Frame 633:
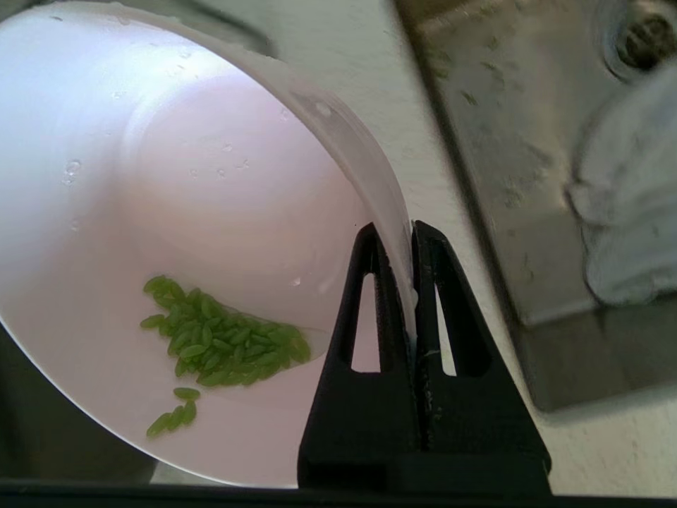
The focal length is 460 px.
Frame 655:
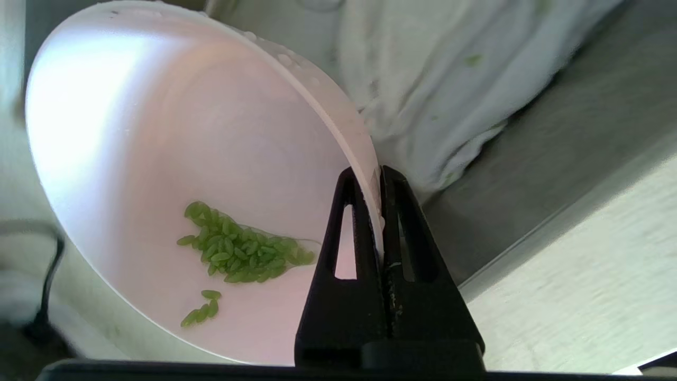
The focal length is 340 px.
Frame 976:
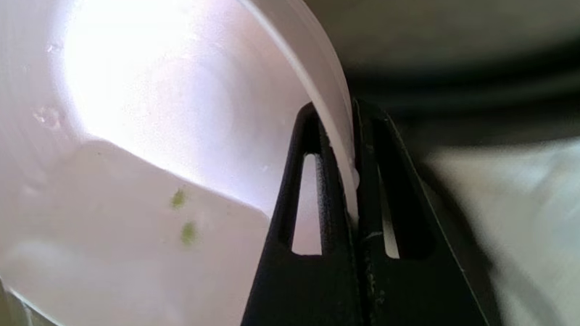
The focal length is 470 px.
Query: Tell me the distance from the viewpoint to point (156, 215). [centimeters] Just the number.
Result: 21.1
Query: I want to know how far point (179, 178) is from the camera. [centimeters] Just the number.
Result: 21.3
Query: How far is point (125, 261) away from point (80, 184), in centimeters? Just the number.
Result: 3.9
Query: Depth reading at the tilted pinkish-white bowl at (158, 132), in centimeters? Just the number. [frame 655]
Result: 18.5
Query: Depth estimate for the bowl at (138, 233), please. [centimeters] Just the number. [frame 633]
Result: 19.8
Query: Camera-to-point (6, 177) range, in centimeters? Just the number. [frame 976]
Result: 19.0
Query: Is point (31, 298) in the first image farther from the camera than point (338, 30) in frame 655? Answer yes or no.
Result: No
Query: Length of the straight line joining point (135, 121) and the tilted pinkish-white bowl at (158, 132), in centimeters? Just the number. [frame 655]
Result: 1.2
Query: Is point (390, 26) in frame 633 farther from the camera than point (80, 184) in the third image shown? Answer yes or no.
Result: Yes
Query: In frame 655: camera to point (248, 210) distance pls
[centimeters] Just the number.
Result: 20.2
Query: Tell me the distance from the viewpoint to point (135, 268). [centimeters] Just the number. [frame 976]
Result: 20.4
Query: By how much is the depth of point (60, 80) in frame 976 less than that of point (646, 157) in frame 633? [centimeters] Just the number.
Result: 27.7
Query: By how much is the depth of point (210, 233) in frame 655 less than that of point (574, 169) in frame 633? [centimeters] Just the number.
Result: 30.5
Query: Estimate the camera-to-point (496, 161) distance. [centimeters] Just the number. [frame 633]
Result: 54.2
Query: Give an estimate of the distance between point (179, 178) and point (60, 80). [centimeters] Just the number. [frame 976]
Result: 6.5
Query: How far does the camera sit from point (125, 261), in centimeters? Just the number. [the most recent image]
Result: 20.5
